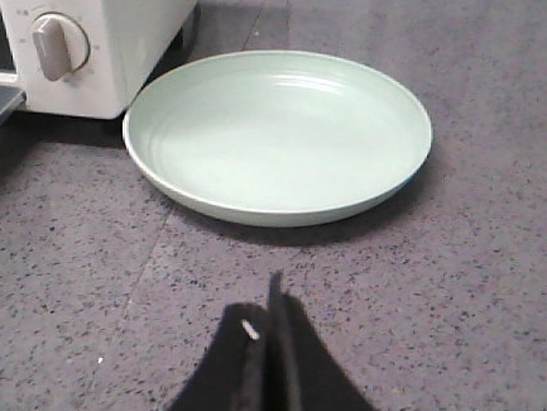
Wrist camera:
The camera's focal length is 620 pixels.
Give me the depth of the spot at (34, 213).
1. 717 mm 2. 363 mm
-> 2
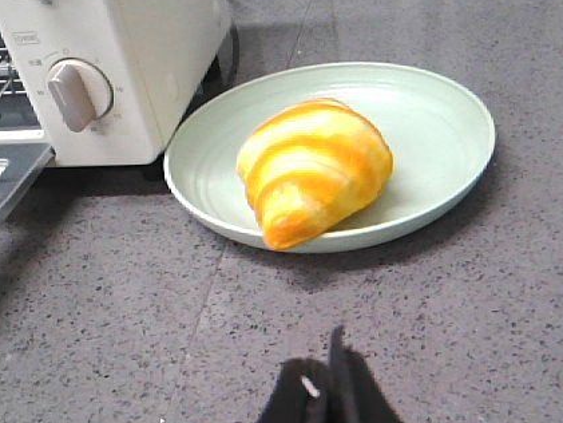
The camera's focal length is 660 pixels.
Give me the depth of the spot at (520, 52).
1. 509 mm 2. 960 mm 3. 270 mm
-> 1
